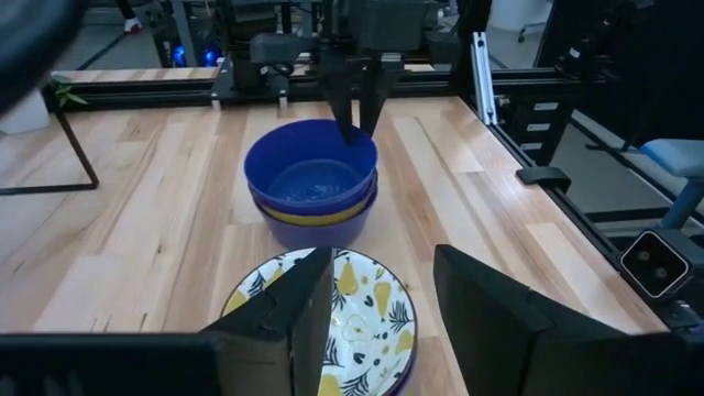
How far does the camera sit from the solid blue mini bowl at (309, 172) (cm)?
Somewhere near 35.8 cm.
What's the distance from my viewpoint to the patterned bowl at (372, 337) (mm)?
That's 248 mm.
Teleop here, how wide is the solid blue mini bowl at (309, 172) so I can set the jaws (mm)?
About 115 mm, judging by the image.
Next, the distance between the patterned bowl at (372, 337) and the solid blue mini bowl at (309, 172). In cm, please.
Around 17.6 cm.
